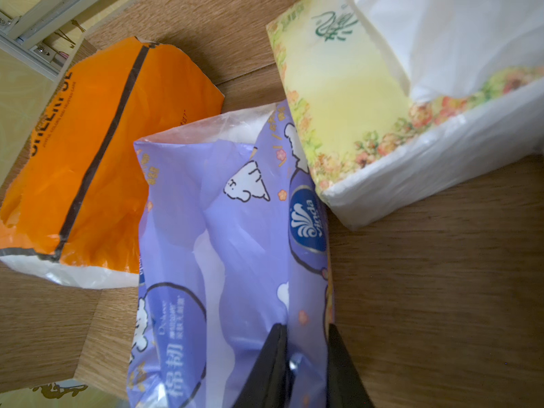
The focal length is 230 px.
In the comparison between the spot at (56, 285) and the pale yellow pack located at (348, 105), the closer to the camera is the pale yellow pack located at (348, 105).
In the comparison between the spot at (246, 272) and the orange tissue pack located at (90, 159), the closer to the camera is the spot at (246, 272).
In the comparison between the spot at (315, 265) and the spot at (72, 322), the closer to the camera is the spot at (315, 265).
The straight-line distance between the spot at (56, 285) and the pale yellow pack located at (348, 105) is 23.7 centimeters.
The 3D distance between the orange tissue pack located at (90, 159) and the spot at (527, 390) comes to 21.2 centimeters.
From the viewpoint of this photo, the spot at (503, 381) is 7.5 centimeters away.
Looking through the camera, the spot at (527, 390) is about 7.1 centimeters away.
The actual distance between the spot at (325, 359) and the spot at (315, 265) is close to 2.8 centimeters.
